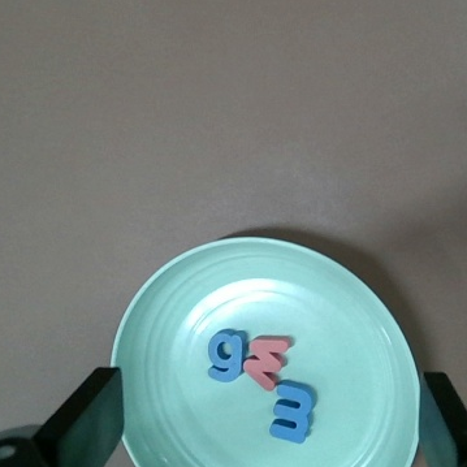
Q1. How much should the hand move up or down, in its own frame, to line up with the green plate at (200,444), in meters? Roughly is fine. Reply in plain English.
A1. Move the gripper 0.12 metres down.

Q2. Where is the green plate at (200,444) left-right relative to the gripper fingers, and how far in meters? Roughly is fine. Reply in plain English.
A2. Just about 0.06 metres to the left.

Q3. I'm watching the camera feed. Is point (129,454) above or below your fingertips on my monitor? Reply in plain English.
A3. Point (129,454) appears below the fingertips in the image.

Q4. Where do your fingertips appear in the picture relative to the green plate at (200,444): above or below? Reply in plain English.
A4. In the picture, the fingertips are above the green plate at (200,444).

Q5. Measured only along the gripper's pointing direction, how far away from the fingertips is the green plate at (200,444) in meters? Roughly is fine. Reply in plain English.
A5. Approx. 0.17 metres.

